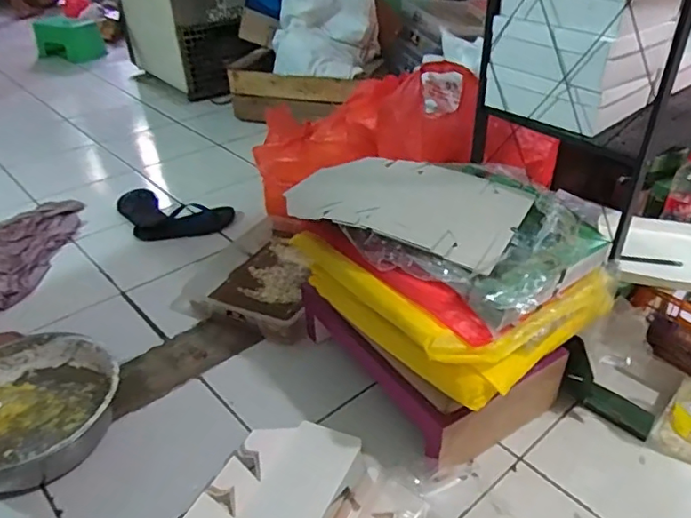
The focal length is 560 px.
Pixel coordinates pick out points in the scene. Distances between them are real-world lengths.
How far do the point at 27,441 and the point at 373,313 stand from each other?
0.644 meters

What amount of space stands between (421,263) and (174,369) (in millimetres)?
582

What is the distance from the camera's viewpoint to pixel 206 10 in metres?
2.177

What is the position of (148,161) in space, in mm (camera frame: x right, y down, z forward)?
(-794, -397, 2402)

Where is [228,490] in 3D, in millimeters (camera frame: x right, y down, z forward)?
(-175, 354, 865)

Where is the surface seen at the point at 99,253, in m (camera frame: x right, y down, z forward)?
(-0.600, -0.011, 1.447)

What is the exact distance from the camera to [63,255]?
1422mm

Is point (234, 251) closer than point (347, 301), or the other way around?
point (347, 301)

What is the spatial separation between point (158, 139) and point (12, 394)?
5.077 feet

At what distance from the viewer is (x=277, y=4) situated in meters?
2.074

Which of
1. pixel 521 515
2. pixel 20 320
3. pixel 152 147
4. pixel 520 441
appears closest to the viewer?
pixel 521 515

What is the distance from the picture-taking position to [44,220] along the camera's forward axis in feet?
4.964

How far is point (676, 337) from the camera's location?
41.19 inches

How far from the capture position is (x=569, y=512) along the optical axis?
0.836 m

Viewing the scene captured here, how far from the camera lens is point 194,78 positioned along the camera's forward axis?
7.370 ft

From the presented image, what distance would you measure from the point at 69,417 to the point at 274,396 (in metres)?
0.359

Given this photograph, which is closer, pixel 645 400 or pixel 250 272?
pixel 645 400

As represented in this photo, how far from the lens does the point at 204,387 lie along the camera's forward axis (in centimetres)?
108.2

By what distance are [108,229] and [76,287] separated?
0.241 meters

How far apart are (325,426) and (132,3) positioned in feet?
6.900

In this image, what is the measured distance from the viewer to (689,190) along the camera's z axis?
1150 millimetres

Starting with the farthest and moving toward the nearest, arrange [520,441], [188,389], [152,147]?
1. [152,147]
2. [188,389]
3. [520,441]

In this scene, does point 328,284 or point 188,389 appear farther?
point 188,389
